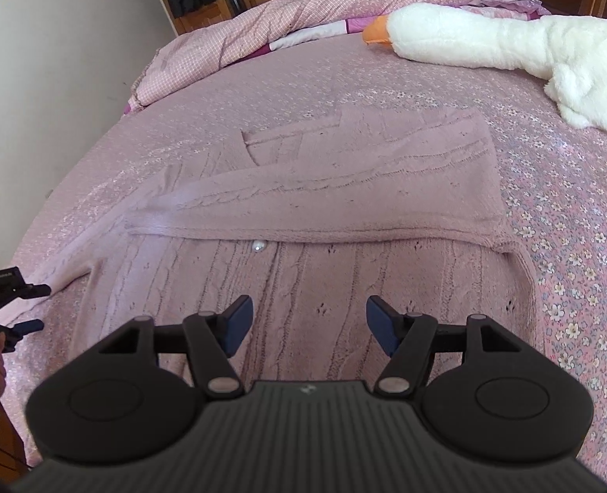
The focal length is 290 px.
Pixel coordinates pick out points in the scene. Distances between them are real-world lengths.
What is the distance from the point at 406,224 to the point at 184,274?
213 mm

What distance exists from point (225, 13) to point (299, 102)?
2823 mm

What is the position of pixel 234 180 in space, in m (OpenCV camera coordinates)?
(-0.082, -0.077, 0.331)

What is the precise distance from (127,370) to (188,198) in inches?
12.49

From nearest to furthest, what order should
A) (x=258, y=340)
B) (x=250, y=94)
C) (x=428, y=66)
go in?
(x=258, y=340) → (x=428, y=66) → (x=250, y=94)

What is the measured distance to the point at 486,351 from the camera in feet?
0.244

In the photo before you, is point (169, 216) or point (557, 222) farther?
point (169, 216)

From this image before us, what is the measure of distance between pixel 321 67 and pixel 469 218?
506 mm

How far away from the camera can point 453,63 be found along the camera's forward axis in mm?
391

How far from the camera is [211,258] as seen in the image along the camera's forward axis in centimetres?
27.6

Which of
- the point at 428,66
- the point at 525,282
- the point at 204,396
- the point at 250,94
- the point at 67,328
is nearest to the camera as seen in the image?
the point at 204,396

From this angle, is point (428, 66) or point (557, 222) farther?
point (428, 66)

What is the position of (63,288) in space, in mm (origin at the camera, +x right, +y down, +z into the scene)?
(-396, 74, 357)

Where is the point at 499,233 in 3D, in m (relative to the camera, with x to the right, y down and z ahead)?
(0.150, -0.009, 0.189)

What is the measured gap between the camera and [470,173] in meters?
0.233

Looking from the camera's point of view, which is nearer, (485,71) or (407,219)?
(407,219)

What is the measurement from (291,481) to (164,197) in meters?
0.392

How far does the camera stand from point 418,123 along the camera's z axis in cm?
30.5

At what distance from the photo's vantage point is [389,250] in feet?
0.732

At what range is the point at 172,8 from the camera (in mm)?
2032

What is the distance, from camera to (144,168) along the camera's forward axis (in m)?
0.479

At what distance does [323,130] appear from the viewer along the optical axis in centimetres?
35.7

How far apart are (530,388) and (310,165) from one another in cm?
30.0
